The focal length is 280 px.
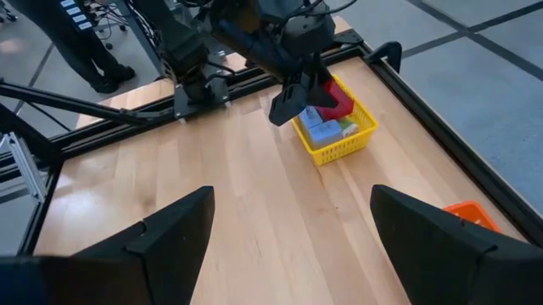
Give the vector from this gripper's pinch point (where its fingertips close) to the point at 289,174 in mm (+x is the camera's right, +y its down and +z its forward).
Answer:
(22, 22, 351)

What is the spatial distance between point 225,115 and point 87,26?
1596 millimetres

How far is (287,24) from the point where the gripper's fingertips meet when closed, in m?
0.29

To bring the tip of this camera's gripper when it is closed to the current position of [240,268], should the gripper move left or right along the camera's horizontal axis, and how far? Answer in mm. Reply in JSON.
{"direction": "left", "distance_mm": 52}

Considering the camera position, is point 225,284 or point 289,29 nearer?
point 289,29

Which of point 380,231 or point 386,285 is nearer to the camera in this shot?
point 380,231

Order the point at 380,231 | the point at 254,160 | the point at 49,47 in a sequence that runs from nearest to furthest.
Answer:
the point at 380,231 → the point at 254,160 → the point at 49,47

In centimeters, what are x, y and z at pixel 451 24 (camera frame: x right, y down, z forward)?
(129.7, -90.1, 194.5)

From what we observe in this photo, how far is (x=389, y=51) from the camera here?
0.55 metres

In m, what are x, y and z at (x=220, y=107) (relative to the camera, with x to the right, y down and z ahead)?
(-0.112, -0.097, 0.613)

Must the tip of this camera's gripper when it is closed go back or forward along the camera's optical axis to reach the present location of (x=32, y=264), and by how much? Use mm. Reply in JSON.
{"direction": "back", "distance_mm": 74}

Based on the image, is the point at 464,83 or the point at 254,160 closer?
the point at 254,160

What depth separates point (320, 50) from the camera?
34.4 centimetres

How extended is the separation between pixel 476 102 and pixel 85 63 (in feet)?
8.64

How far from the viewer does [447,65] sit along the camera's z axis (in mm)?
1704

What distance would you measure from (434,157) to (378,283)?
8.28 inches

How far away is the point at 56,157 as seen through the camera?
615mm

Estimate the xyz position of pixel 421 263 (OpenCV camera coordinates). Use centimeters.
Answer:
(4.3, 3.2, 7.7)

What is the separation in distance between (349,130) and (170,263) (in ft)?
1.27

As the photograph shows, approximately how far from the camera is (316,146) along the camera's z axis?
0.43 metres

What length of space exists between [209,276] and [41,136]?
497 millimetres

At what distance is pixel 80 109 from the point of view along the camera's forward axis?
54.6 centimetres

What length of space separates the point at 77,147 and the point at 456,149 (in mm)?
744

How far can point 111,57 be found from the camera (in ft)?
7.50

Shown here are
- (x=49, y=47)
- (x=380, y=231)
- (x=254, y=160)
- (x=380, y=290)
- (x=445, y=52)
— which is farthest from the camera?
(x=49, y=47)

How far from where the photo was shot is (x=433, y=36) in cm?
191.5

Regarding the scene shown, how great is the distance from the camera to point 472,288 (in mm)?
60
